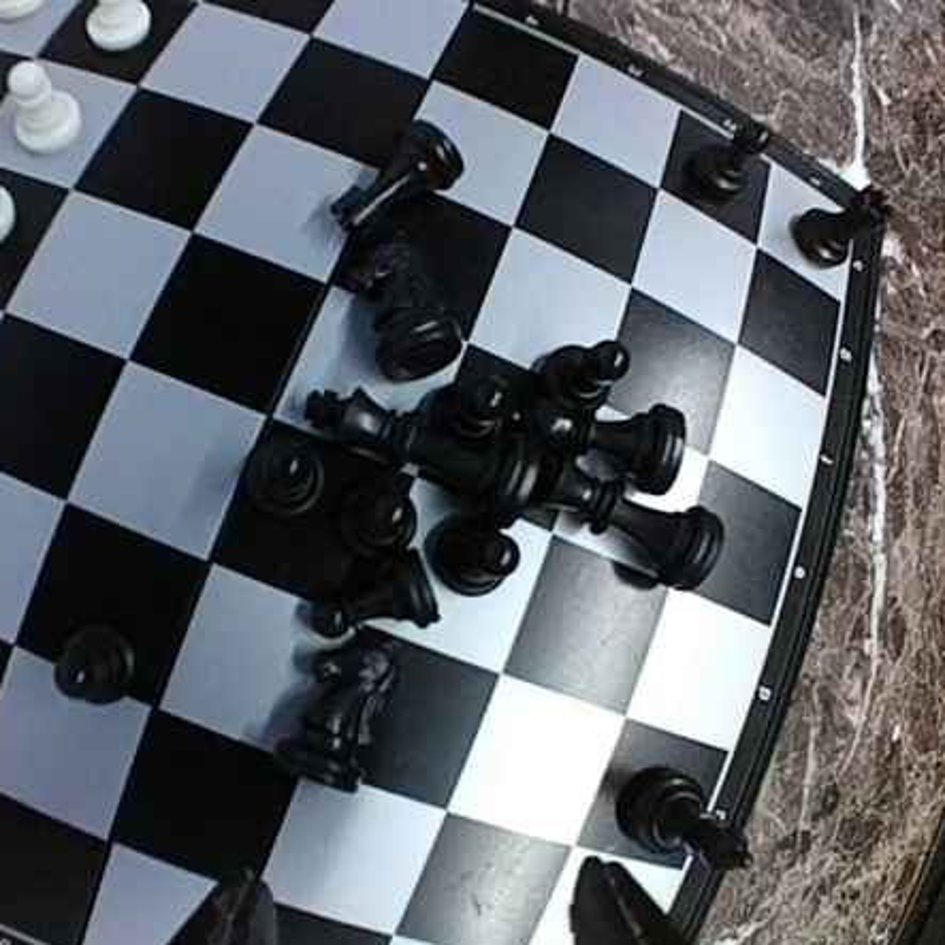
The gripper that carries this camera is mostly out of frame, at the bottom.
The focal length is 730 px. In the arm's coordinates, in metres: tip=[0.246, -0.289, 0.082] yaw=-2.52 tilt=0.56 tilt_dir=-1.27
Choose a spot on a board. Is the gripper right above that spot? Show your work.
Board: at (587, 641)
Going straight down, the gripper lands at: (375, 803)
Error right in the image ≈ 0.047 m
Error up in the image ≈ 0.033 m
Image right, in the arm's axes = (cos(yaw), sin(yaw)) = (cos(-2.52), sin(-2.52)) = (-0.813, -0.582)
Image up, in the arm's axes = (-sin(yaw), cos(yaw)) = (0.582, -0.813)
Move = error right * image right + error up * image up = 0.047 * (-0.813, -0.582) + 0.033 * (0.582, -0.813) = (-0.019, -0.054) m
New position = tip + move = (0.246, -0.289) + (-0.019, -0.054) = (0.227, -0.343) m
Distance to move = sqrt((-0.019)^2 + (-0.054)^2) = 0.057 m
Lined up (within 0.02 m)? 0.057 >= 0.02, so no
